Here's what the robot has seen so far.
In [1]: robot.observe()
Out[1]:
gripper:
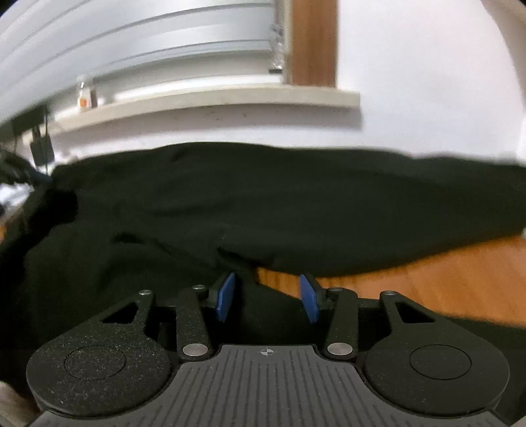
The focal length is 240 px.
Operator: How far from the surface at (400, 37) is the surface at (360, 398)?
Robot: 47.7 cm.
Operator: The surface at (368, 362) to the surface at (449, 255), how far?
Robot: 20.4 cm.
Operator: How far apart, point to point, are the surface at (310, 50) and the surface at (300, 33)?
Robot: 3.1 cm.
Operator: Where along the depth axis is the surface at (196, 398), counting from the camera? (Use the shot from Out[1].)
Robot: 4.1 cm.
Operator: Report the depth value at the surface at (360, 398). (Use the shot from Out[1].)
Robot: 4.0 cm.
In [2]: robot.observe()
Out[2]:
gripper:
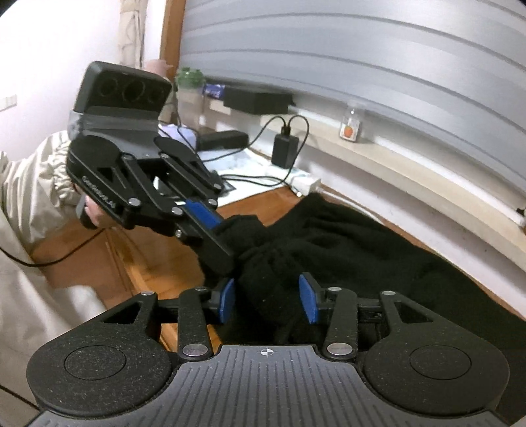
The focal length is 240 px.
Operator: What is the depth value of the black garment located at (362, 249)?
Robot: 33.3 cm.
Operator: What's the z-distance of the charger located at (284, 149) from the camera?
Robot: 47.9 cm.
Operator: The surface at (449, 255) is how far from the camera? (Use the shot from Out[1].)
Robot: 18.9 cm.
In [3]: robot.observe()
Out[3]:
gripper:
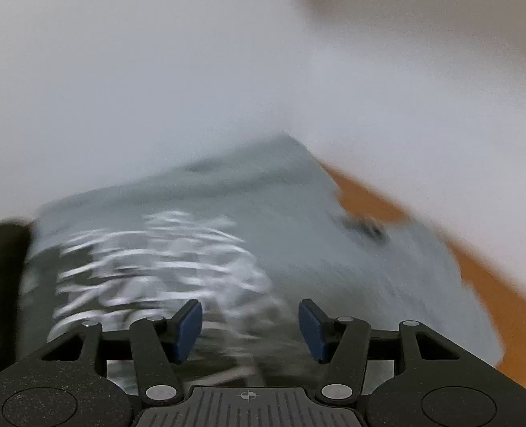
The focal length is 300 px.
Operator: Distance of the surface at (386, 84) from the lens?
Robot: 28.6 cm.
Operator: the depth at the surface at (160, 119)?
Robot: 32.1 cm.
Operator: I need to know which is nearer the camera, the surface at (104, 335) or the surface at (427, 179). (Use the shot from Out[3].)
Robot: The surface at (104, 335).
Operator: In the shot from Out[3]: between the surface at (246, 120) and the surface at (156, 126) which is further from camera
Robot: The surface at (246, 120).
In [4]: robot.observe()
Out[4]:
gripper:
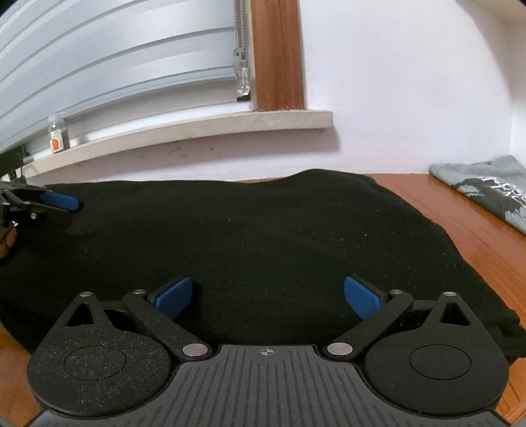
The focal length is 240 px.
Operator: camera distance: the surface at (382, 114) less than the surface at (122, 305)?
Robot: No.
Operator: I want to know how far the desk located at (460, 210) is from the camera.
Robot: 26.2 cm.
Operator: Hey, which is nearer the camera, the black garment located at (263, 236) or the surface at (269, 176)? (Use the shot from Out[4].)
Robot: The black garment located at (263, 236).
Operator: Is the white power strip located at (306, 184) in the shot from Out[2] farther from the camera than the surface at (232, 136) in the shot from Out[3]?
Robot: Yes.
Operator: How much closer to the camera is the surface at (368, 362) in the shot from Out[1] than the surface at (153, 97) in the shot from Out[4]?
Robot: 34.7 cm.
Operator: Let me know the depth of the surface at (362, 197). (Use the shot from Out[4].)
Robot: 20.4 cm.
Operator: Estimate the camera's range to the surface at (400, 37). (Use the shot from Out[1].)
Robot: 28.7 cm.
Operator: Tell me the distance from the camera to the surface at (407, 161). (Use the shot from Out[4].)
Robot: 39.7 cm.
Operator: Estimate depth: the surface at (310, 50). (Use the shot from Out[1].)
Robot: 30.2 cm.
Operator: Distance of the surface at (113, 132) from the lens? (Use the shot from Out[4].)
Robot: 42.5 cm.
